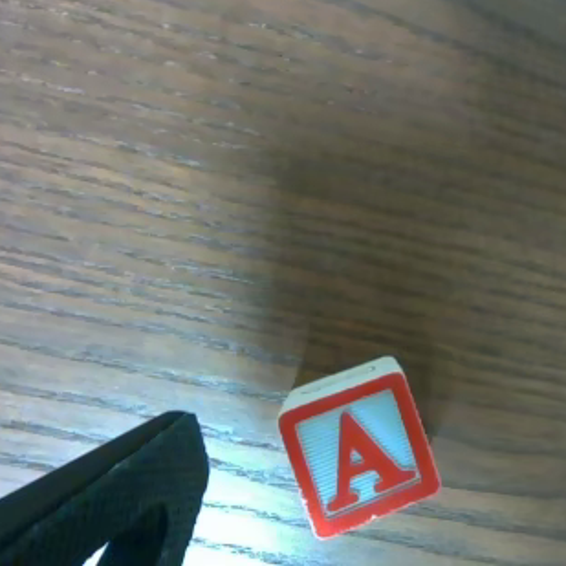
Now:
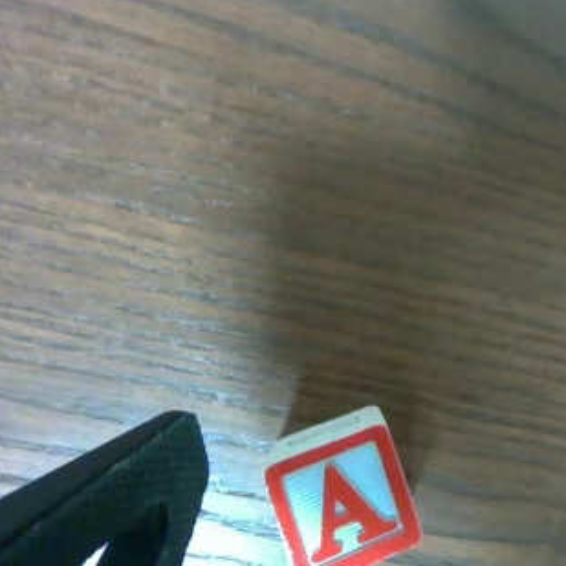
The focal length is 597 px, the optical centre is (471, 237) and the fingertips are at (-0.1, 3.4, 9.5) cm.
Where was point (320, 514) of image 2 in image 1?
[335, 463]
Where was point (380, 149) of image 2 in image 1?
[394, 91]
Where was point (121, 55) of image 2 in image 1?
out of view
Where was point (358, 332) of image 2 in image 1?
[372, 281]
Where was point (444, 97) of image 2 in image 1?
[460, 37]
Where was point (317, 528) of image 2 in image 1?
[333, 477]
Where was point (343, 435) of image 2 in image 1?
[359, 382]
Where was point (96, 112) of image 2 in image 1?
[96, 50]
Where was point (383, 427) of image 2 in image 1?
[400, 375]
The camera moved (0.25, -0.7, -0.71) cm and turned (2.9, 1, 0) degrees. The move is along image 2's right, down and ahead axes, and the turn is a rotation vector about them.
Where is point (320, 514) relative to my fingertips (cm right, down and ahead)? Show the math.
Match in image 1: (335, 463)
Lens distortion: small, but the shift is too small to rely on once the turn is undone
Depth by eye ≈ 13.5 cm
Right of the camera = (x - centre x) * depth / focal length = (320 - 471) * 13.5 / 597 = -3.4 cm
Down from the camera = (y - centre y) * depth / focal length = (514 - 237) * 13.5 / 597 = 6.3 cm
From the fingertips = (right, down, depth) - fingertips = (-3.4, 6.3, 13.5) - (-0.1, 3.4, 9.5) = (-3.3, 2.9, 4.0) cm
Is that point where the fingertips would close? no
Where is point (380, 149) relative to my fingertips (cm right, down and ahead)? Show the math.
Match in image 1: (394, 91)
Lens distortion: small
Without the rotation = (394, 91) rotated by (-2.9, -1, 0) degrees = (384, 122)
Shift in y = 122 - 149 = -27 px
Pixels from centre = 122 - 237 = -115 px
Depth = (focal length * move down - pixels from centre * move ahead) / shift = (597 * (-0.7) - (-115) * (-0.71)) / (-27) = (-417.9 - 81.65) / (-27) = -499.55 / (-27) = 18.5 cm
Right of the camera = (x - centre x) * depth / focal length = (380 - 471) * 18.5 / 597 = -2.8 cm
Down from the camera = (y - centre y) * depth / focal length = (149 - 237) * 18.5 / 597 = -2.7 cm
From the fingertips = (right, down, depth) - fingertips = (-2.8, -2.7, 18.5) - (-0.1, 3.4, 9.5) = (-2.7, -6.1, 9.0) cm
Is that point where the fingertips would close? no
